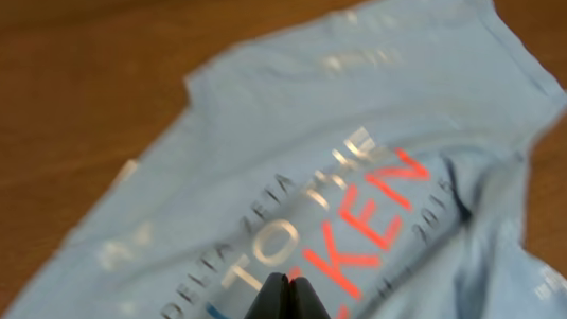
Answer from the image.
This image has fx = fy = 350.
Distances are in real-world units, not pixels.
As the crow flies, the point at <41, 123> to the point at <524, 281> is 444 millimeters.
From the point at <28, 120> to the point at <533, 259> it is 463 millimeters.
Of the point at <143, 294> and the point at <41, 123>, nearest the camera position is the point at <143, 294>.
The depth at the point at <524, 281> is 278 millimeters.
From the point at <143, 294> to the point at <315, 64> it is 256 millimeters.
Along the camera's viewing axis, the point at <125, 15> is 357 millimeters out.
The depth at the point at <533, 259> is 284 millimeters.
